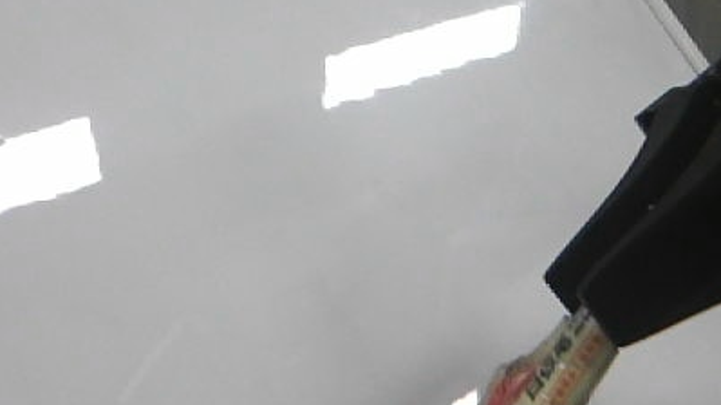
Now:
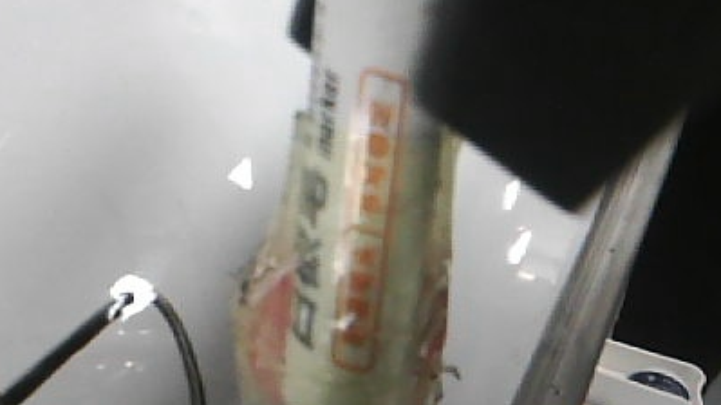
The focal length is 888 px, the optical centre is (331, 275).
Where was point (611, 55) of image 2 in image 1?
moved
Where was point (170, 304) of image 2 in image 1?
out of view
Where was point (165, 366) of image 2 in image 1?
out of view
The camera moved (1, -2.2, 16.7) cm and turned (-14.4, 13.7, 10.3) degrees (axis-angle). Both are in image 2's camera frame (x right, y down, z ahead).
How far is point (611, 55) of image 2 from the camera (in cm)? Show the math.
In image 1: it moved, so can't triangulate
Depth by eye ≈ 7.9 cm
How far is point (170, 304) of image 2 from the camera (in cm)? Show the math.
In image 1: out of view, so can't triangulate
Depth by eye ≈ 16.6 cm
